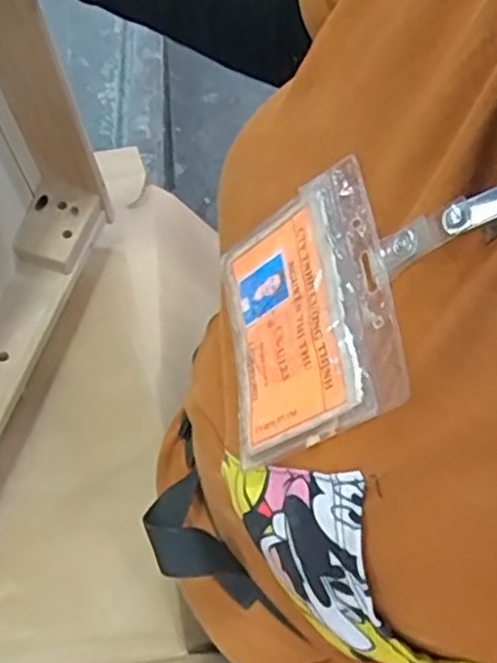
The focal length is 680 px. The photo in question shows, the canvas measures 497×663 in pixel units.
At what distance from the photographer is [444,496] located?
0.206 m

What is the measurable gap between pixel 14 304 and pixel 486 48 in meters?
0.486

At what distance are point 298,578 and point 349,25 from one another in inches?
8.82

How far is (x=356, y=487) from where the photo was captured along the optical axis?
0.222 meters

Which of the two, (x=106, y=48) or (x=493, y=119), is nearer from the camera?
(x=493, y=119)

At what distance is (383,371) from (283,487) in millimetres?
63

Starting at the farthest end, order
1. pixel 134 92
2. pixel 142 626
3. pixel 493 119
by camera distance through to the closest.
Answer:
pixel 134 92 > pixel 142 626 > pixel 493 119

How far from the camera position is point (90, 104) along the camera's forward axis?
87.0 centimetres

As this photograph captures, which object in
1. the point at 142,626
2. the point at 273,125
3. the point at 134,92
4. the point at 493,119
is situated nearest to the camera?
the point at 493,119

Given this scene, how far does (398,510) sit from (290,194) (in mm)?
132

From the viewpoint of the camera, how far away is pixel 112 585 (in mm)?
567

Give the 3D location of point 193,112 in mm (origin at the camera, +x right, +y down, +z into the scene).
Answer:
(-154, -610, 1855)

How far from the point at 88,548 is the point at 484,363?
0.459m

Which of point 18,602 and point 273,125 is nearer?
point 273,125

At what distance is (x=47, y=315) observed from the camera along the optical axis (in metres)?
0.618

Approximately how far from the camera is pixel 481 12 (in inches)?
9.16

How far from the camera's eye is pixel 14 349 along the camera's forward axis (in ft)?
1.964

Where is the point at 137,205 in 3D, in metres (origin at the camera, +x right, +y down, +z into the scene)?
(-0.127, -0.144, 0.764)

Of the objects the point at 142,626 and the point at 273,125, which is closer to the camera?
the point at 273,125

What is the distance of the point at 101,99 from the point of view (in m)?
0.877

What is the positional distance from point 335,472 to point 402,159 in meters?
0.115

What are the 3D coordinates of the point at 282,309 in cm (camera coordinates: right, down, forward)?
(1.4, -0.9, 27.0)

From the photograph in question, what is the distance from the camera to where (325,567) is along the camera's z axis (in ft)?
0.782
